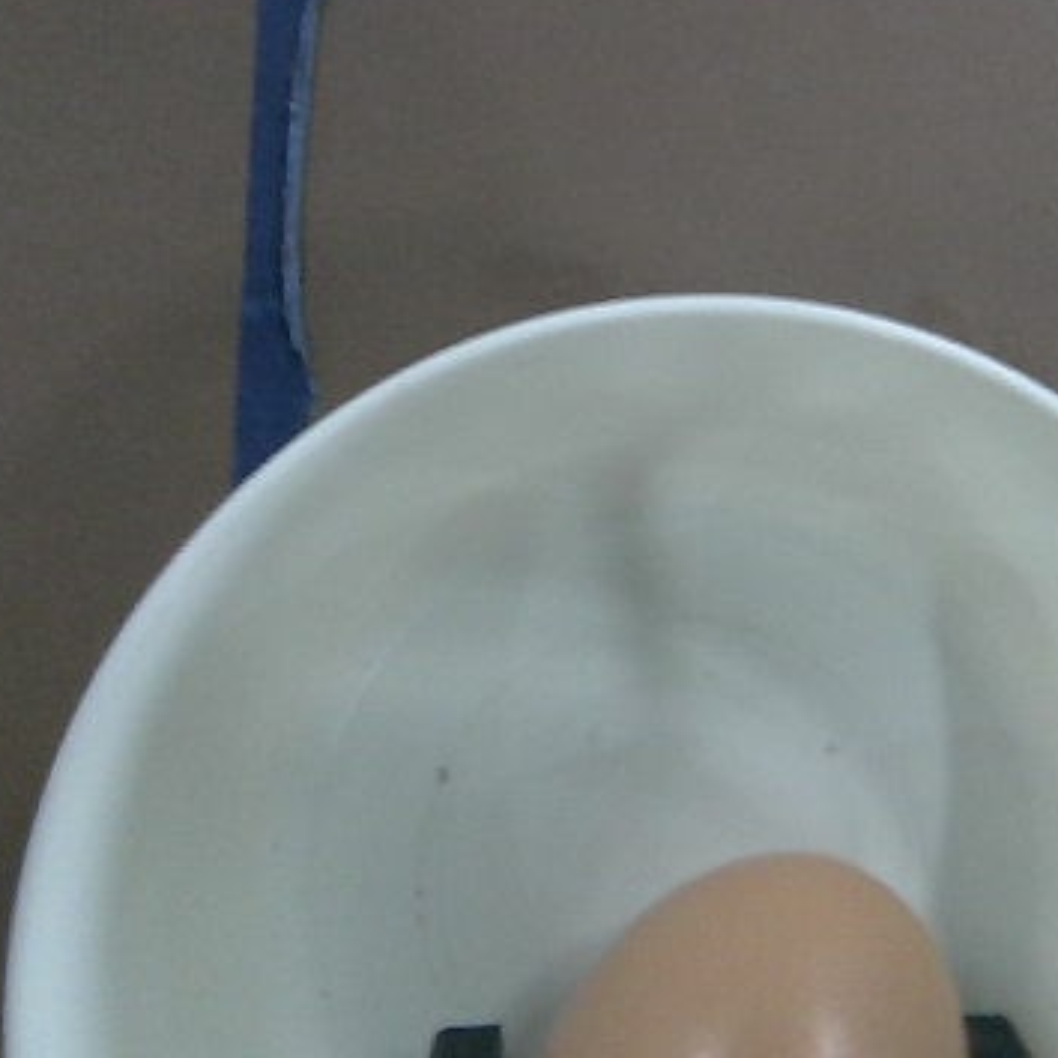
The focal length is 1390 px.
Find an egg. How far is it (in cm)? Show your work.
Location: (781, 954)
Edge pixels: (602, 956), (942, 956)
Apparent size = 942 - 602 = 340 px
True size ≈ 3.8 cm
Distance = focal length × true size / apparent size = 1390 × 3.8 / 340 = 15.5 cm
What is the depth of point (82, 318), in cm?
17.5
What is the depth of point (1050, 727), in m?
0.162
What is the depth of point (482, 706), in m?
0.163
